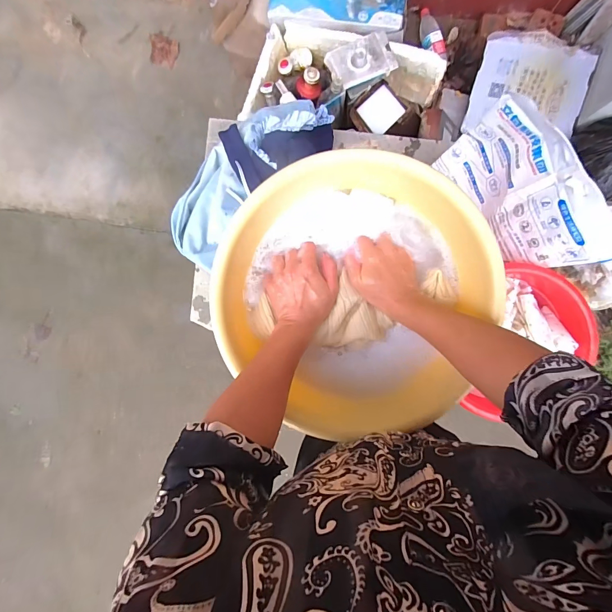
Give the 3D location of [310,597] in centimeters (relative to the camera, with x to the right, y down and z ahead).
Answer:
(0.2, 16.3, 19.3)

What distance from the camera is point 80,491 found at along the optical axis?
1450 mm

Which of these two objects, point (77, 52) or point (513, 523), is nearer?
point (513, 523)

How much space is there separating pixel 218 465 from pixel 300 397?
0.185 metres

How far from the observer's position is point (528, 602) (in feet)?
0.588

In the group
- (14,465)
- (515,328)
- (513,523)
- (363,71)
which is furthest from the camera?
(14,465)

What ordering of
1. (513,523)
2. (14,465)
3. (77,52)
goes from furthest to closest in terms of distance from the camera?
(77,52) → (14,465) → (513,523)

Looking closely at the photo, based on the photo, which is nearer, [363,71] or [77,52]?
[363,71]

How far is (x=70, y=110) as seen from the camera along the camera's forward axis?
5.026 feet

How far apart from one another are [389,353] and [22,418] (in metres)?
1.601

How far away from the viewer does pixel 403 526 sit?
0.824 ft

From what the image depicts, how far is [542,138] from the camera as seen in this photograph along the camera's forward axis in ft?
1.985

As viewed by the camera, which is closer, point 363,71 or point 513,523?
point 513,523

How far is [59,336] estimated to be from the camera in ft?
4.740

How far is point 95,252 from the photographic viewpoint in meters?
1.457

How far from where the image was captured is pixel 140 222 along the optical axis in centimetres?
145.3

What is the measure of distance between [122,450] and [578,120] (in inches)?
85.51

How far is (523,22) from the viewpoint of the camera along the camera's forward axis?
4.222ft

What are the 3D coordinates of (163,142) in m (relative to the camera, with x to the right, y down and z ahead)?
(-0.609, -0.701, 1.474)

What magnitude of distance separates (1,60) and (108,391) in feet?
5.167

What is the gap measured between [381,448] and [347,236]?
0.998ft

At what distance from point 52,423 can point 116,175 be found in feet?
3.541

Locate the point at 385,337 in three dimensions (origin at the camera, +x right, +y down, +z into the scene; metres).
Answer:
(0.124, 0.049, 0.537)
